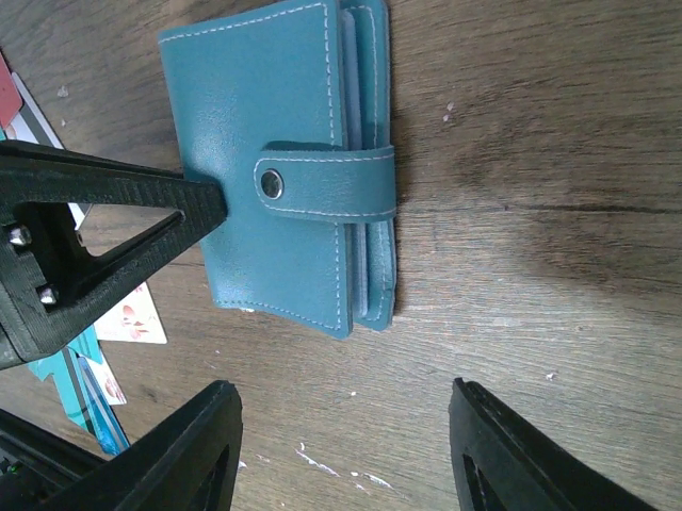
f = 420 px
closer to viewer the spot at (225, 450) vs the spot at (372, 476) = The spot at (225, 450)
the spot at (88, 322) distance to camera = 14.2 centimetres
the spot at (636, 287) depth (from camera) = 10.7 centimetres
